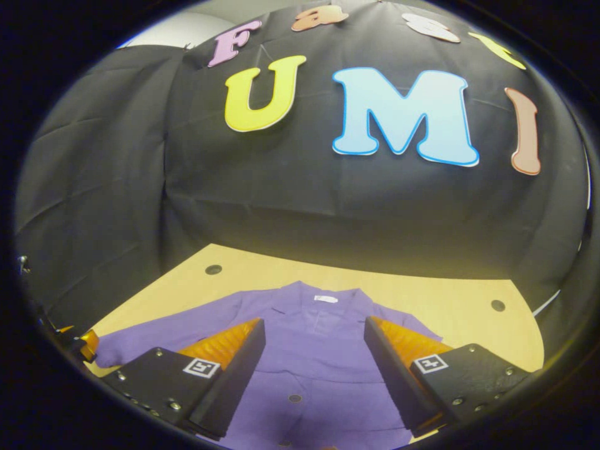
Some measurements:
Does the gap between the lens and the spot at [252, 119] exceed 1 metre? Nope
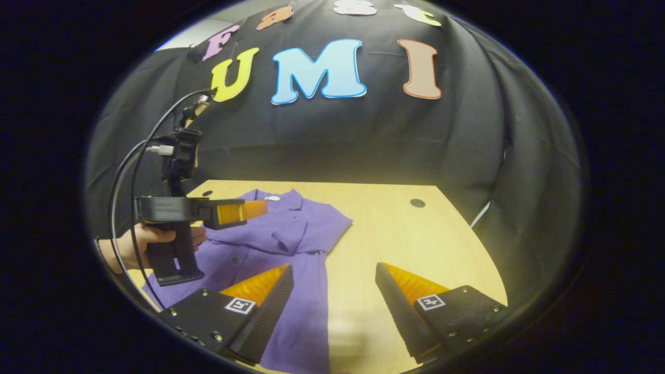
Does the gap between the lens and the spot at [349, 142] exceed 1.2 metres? Nope
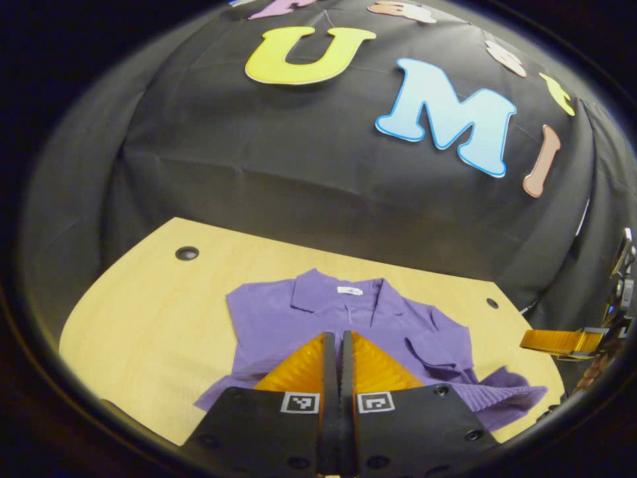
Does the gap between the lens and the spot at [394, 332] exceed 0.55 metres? Nope
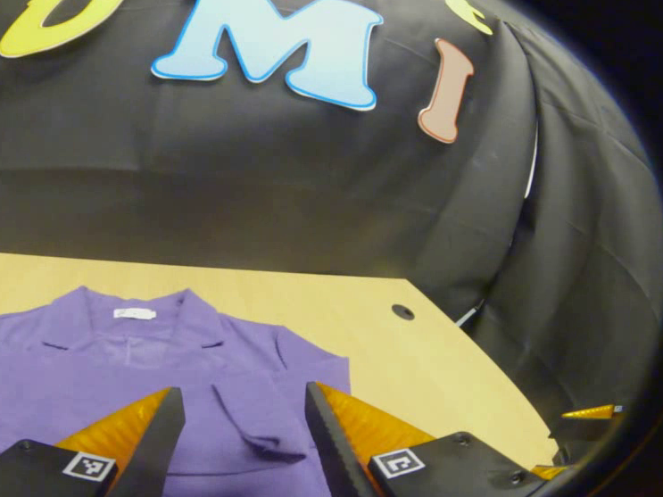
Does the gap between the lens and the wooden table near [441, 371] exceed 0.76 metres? Nope
